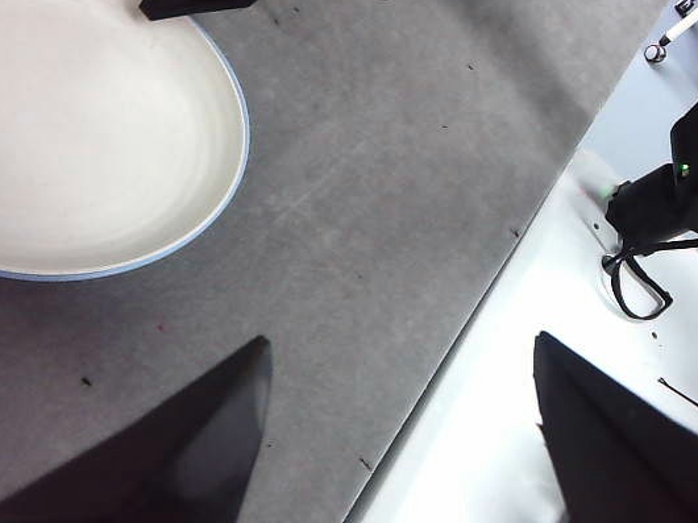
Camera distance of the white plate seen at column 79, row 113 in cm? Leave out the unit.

33.8

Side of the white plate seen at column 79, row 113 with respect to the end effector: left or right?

left

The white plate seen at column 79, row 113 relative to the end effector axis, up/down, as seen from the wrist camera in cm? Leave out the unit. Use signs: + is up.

0.2

